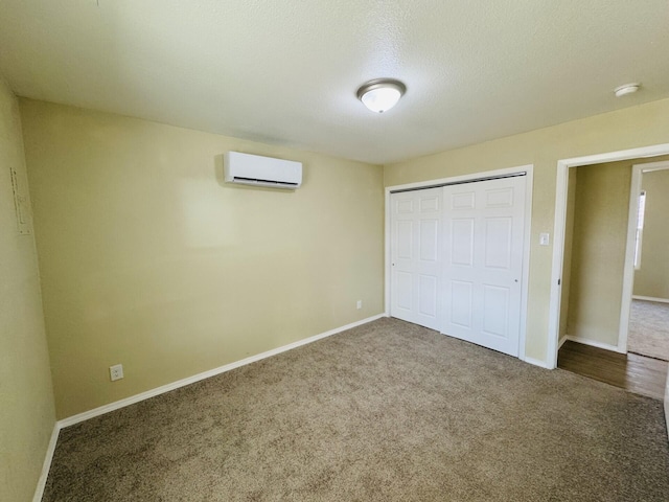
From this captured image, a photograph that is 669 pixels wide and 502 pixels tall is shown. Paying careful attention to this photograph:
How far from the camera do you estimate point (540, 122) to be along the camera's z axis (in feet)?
8.36

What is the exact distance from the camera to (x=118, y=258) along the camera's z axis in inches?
88.4

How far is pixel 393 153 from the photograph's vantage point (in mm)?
3545

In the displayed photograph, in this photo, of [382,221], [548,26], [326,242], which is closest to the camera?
[548,26]

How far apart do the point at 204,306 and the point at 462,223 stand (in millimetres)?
3091

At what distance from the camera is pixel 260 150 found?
3.01 meters

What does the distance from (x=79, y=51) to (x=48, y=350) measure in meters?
2.02

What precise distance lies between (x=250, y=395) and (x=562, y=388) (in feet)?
9.10

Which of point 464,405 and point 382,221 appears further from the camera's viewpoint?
point 382,221

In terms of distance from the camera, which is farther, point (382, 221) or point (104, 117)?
point (382, 221)

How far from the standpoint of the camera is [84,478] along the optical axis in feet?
5.36

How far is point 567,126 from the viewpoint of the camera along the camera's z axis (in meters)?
2.55

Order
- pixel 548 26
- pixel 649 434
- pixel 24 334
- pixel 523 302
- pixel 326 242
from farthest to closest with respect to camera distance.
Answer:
pixel 326 242
pixel 523 302
pixel 649 434
pixel 24 334
pixel 548 26

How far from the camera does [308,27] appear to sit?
51.5 inches

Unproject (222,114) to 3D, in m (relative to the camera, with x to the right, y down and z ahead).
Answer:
(-0.93, -1.13, 2.26)

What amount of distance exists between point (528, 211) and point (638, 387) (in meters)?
1.81

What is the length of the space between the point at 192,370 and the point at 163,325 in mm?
549

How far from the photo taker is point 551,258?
2729 mm

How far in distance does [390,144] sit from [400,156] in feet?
1.98

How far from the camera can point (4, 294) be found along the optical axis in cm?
136

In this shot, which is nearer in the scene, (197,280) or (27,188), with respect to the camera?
(27,188)

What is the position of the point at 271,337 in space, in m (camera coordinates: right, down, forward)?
(-0.74, 1.01, 3.20)

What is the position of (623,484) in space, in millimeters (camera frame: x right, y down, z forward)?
(1605, 1297, 1518)
